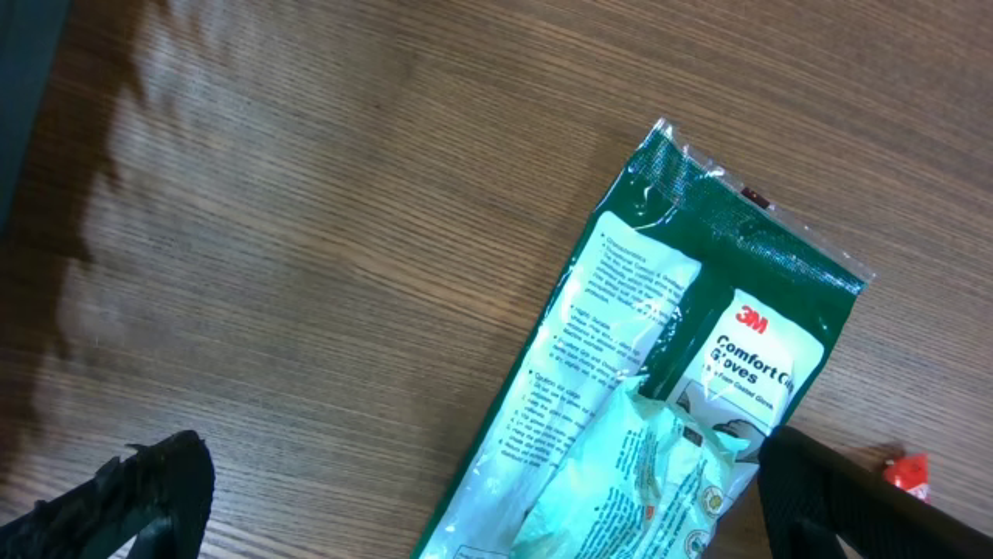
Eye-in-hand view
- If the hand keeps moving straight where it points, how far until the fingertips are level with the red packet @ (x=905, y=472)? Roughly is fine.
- 12 cm
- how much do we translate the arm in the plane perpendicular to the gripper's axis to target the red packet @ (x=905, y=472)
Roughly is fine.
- right 21 cm; down 13 cm
